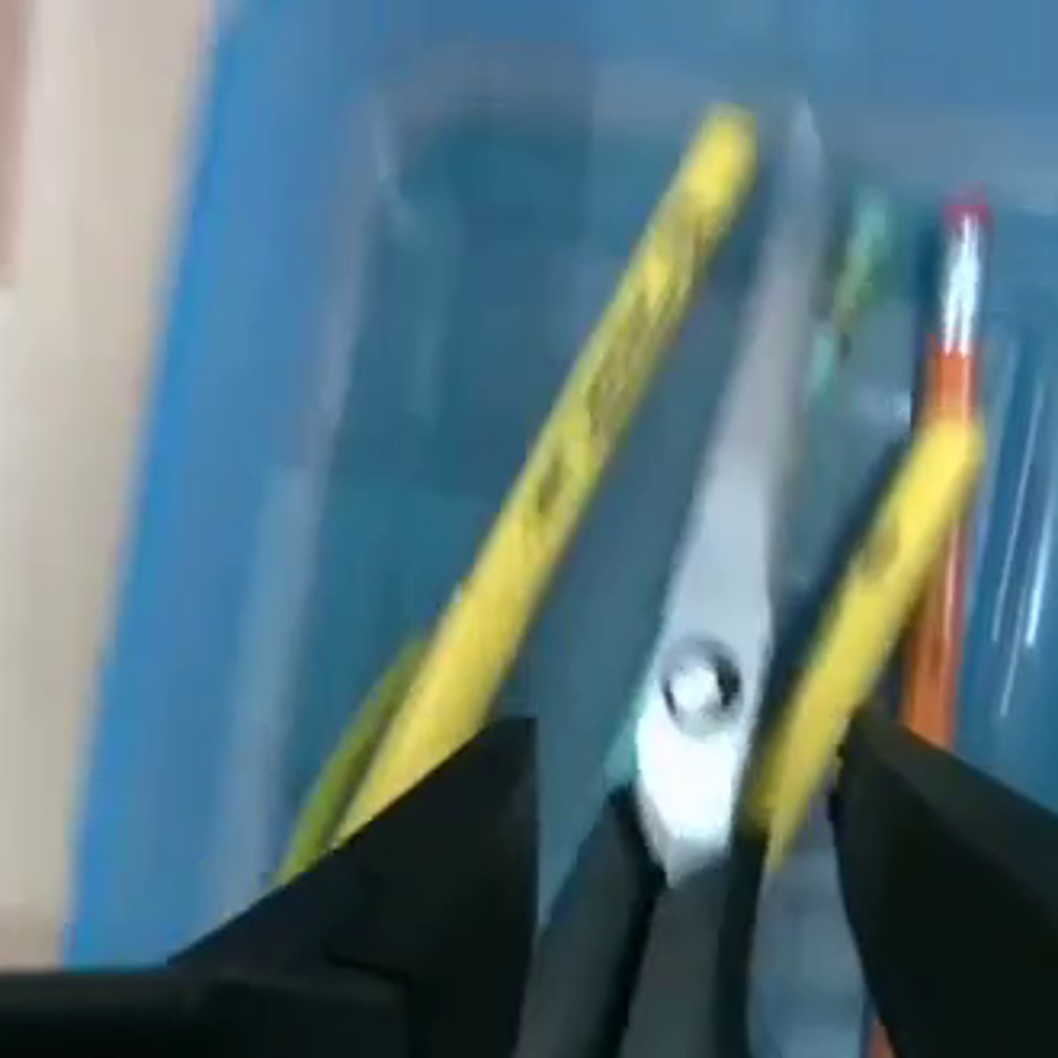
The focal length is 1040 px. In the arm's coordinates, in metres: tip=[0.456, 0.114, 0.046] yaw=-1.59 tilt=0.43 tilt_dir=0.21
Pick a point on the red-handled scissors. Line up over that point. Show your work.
Red-handled scissors: at (697, 690)
Spot straight below the gripper: (688, 749)
Error right in the image ≈ 0.001 m
Error up in the image ≈ 0.007 m
Image right, in the arm's axes = (cos(yaw), sin(yaw)) = (cos(-1.59), sin(-1.59)) = (-0.019, -1.000)
Image up, in the arm's axes = (-sin(yaw), cos(yaw)) = (1.000, -0.019)
Move = error right × image right + error up × image up = 0.001 × (-0.019, -1.000) + 0.007 × (1.000, -0.019) = (0.007, -0.001) m
Goal = tip + move = (0.456, 0.114) + (0.007, -0.001) = (0.463, 0.113) m
Length of the move = √(0.007² + (-0.001)²) = 0.007 m
Already lined up (within 0.02 m)? 0.007 < 0.02, so yes
